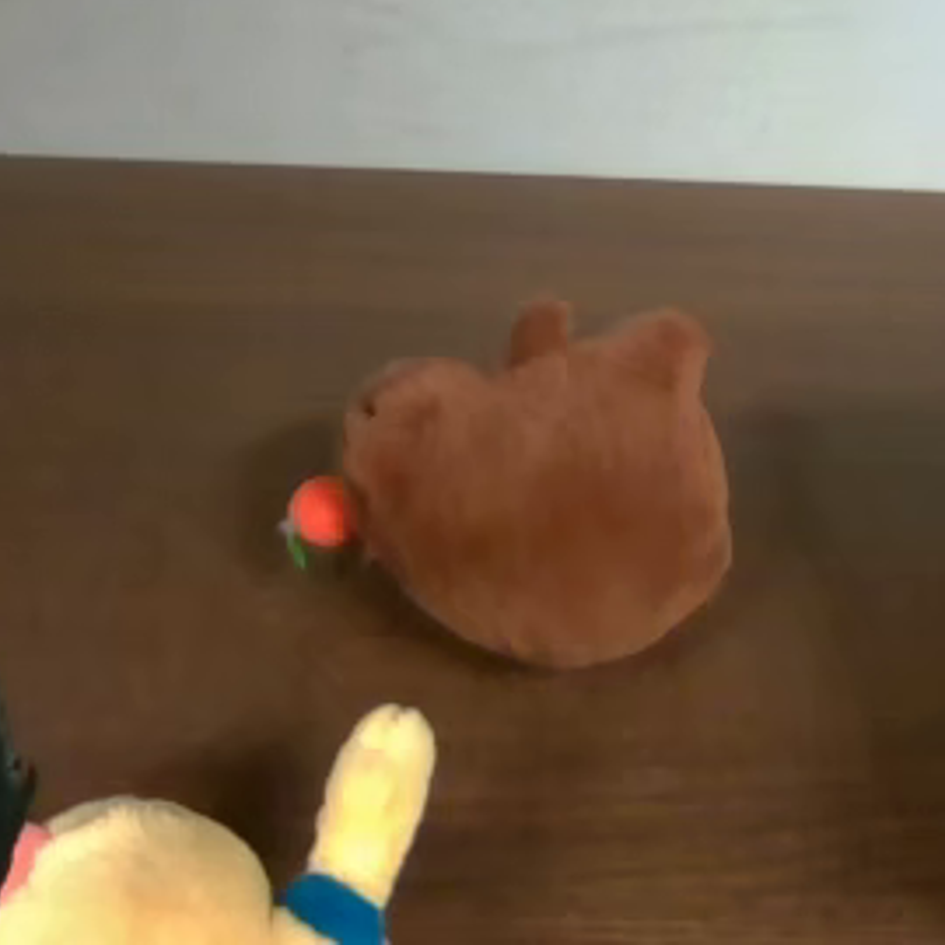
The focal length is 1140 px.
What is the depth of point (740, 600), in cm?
35.2
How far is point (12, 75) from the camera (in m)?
0.59
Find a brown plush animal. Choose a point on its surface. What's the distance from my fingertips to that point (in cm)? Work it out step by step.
Where the fingertips would meet: pixel (559, 719), depth ≈ 9.5 cm
Brown plush animal: pixel (533, 470), depth ≈ 29.8 cm
Forward = object depth − fingertip depth = 29.8 − 9.5 = 20.3 cm
Right of the fingertips ≈ -0.9 cm
Down from the fingertips ≈ 0.6 cm
Straight-line distance = √(forward² + right² + down²) = √(20.3² + (-0.9)² + 0.6²) = 20.3 cm
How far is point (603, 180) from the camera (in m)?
0.62
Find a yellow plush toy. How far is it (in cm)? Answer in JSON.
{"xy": [141, 873], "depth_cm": 19.8}
